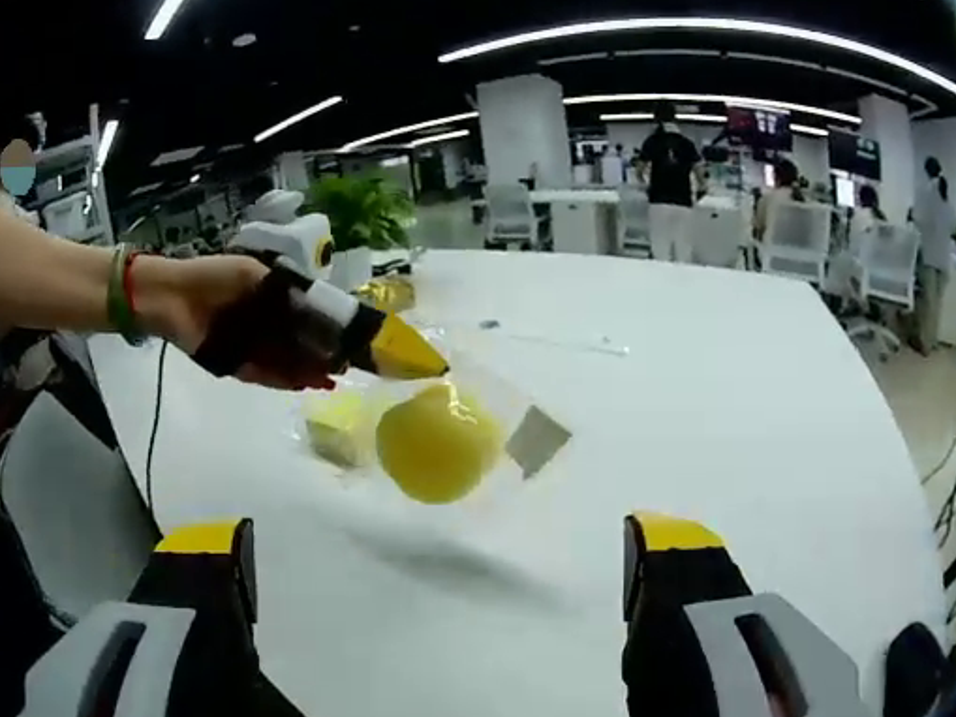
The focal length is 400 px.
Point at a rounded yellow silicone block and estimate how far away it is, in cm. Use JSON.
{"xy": [438, 440], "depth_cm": 24.2}
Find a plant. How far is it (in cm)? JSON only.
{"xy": [367, 209], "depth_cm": 91.1}
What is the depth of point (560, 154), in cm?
493.9
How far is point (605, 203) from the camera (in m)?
2.951
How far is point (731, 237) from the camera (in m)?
2.368
